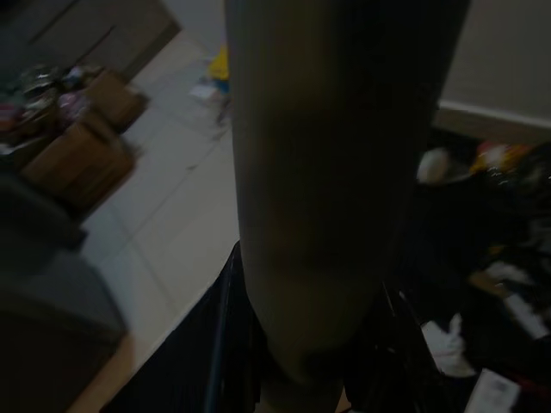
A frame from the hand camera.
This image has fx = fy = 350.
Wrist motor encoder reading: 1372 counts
Depth estimate for the point at (337, 172), please. Use meters. No need to be exact. 0.06 metres
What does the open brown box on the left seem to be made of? It seems to be made of cardboard.
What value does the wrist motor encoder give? 1372 counts
Depth-wise, the spot at (33, 323) or the spot at (325, 18): which comes first? the spot at (325, 18)
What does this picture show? A dim, blurry view of a tiled floor with a brown box full of assorted items on the left, clutter on a dark area at the right, and a large pale cylindrical object close to the camera.
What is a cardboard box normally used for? Storing or carrying things
